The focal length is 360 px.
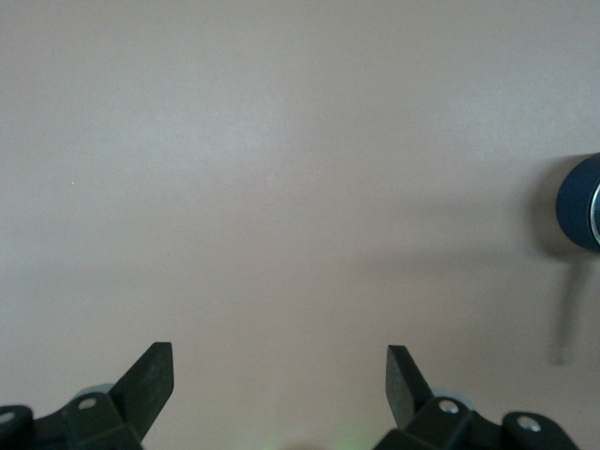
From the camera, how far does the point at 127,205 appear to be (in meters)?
0.628

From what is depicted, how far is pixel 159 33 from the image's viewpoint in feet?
1.884

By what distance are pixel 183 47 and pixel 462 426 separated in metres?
0.633

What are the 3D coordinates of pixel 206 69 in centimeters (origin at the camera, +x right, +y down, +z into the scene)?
(-15.4, -25.5, 57.9)

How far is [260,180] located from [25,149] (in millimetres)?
413

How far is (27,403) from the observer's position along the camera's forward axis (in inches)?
28.06

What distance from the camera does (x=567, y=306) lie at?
0.603 metres

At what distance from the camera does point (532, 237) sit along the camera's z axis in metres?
0.588

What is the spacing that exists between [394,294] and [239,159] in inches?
13.63

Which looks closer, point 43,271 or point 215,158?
point 215,158

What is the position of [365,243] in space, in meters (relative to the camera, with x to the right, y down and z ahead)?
(0.104, 0.024, 0.609)

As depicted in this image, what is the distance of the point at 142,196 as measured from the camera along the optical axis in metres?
0.623

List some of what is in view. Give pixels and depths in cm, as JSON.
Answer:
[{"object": "pot", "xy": [581, 201], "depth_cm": 50.8}]

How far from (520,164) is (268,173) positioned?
0.402 meters

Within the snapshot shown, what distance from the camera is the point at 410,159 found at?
1.906 feet

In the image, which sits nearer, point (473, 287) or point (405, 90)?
point (405, 90)

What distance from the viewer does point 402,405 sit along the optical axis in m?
0.128
